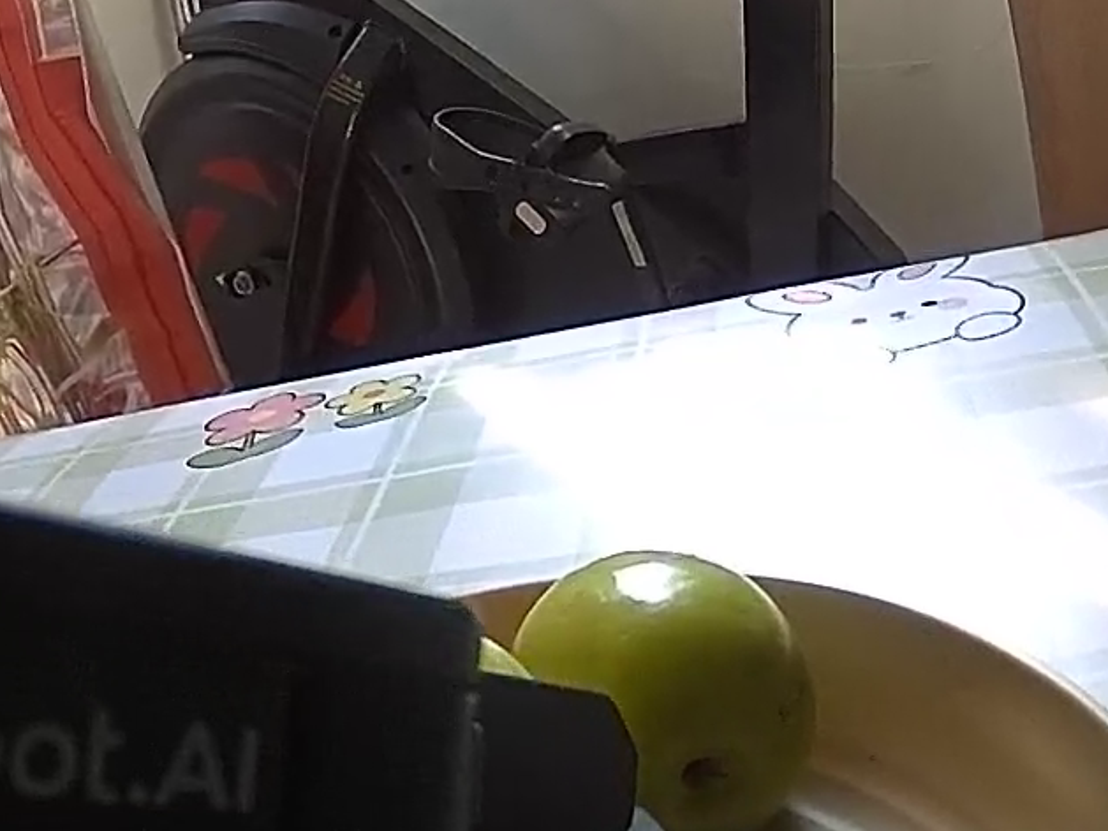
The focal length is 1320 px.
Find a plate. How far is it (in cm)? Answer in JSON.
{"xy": [973, 791], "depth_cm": 16.5}
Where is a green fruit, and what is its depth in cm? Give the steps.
Position in the image: (687, 648)
Edges: (590, 565), (786, 796)
Apparent size = √((786 - 590)² + (796 - 565)²) = 303 px
Real size ≈ 4.2 cm
Depth = focal length × real size / apparent size = 1320 × 4.2 / 303 = 18.3 cm
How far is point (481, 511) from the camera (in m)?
0.31
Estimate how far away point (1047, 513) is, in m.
0.23
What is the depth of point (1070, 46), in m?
0.43
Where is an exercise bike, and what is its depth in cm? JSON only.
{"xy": [376, 194], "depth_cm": 111.8}
